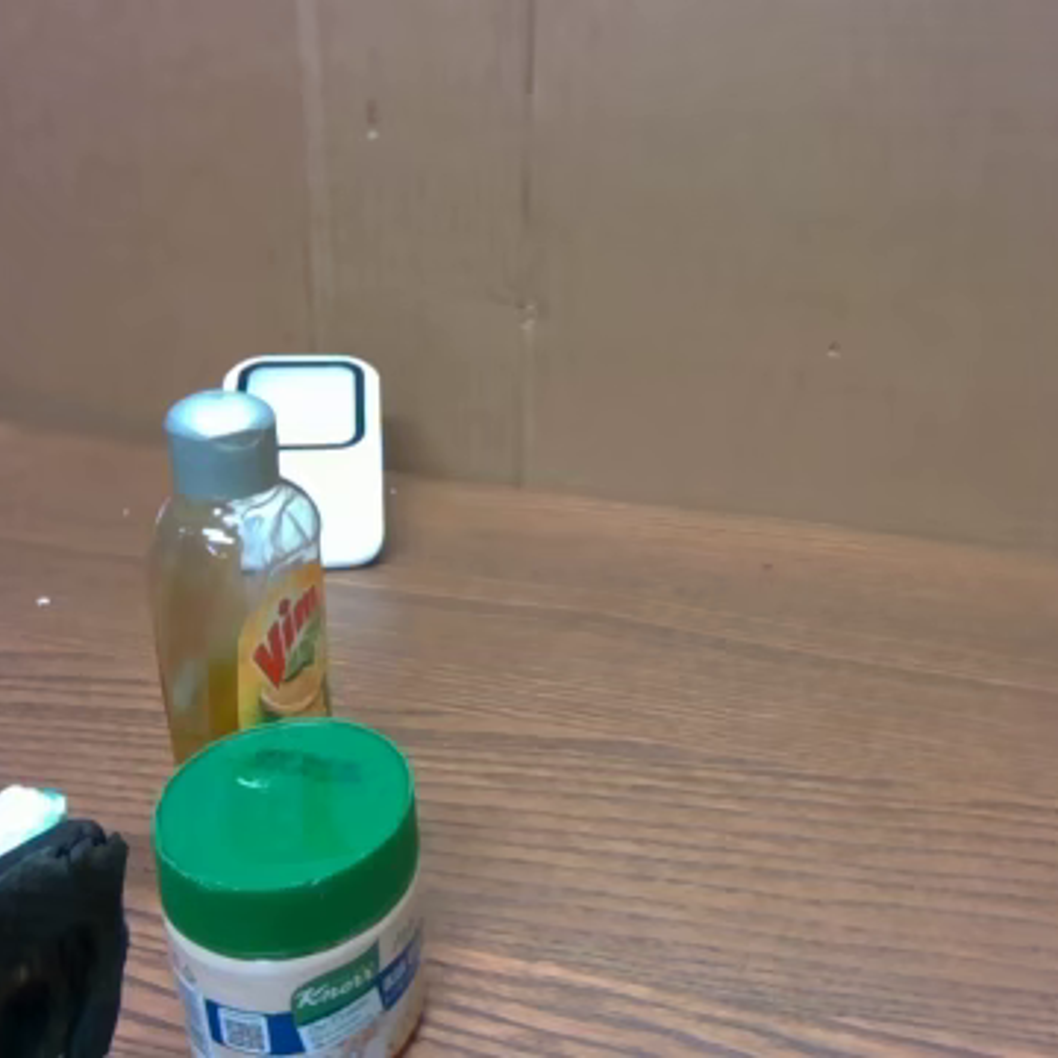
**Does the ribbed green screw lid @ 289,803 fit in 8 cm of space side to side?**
Yes.

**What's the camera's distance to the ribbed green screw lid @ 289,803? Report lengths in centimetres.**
25 cm.

